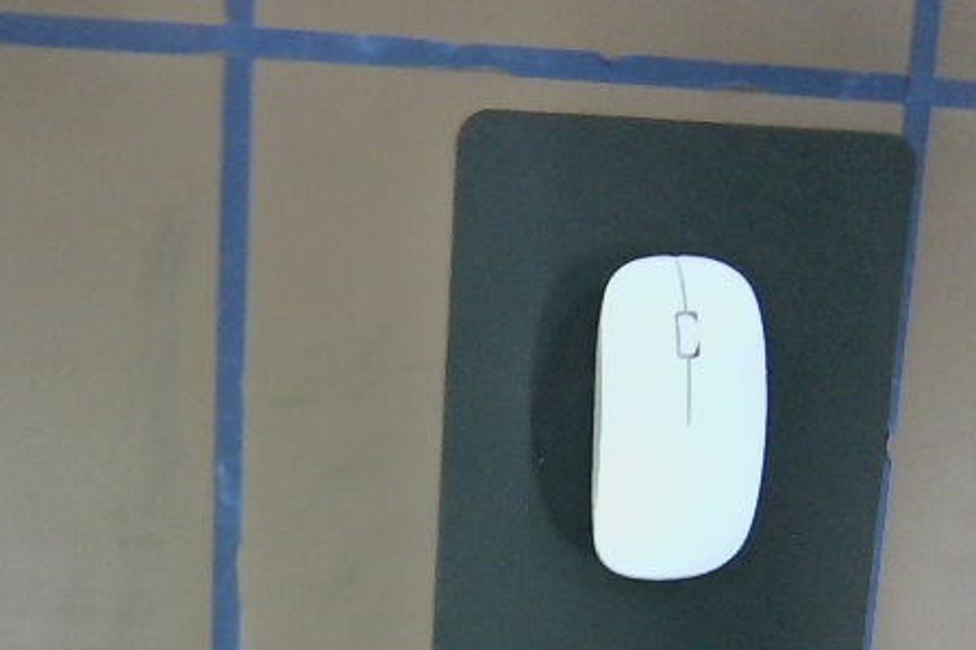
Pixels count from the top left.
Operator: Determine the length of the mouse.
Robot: about 11.0cm
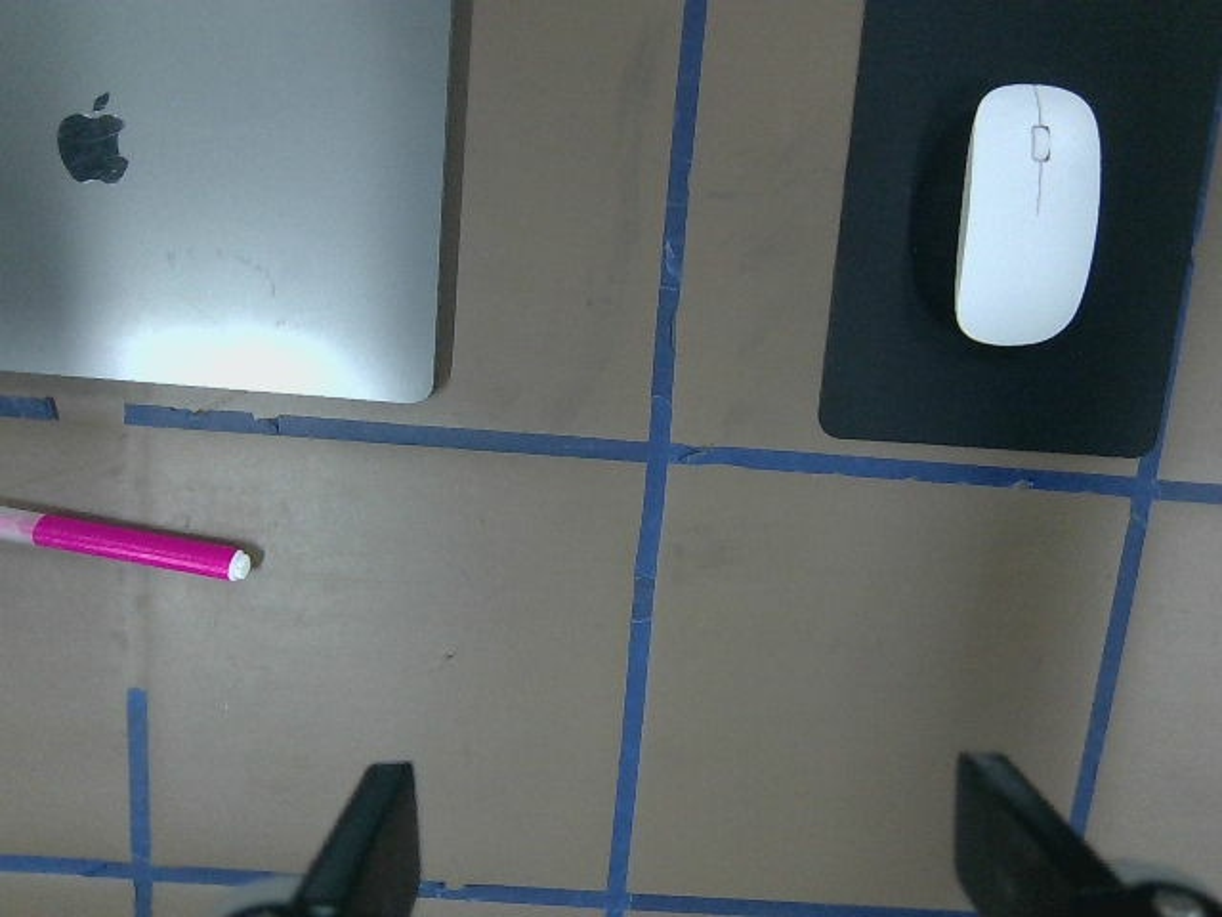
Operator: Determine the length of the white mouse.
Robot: about 11.3cm
